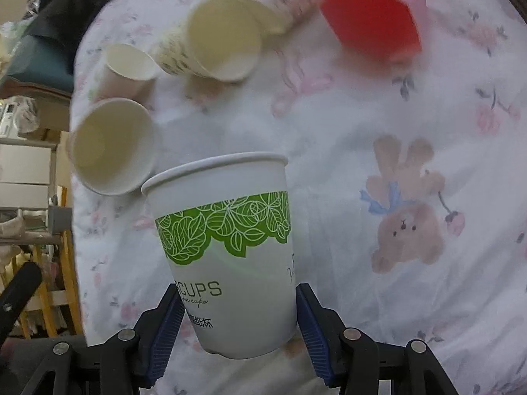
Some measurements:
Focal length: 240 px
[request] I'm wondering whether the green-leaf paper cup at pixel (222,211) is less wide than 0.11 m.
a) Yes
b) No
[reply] a
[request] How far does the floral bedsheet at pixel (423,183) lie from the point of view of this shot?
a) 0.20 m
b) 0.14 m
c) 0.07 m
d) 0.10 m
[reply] d
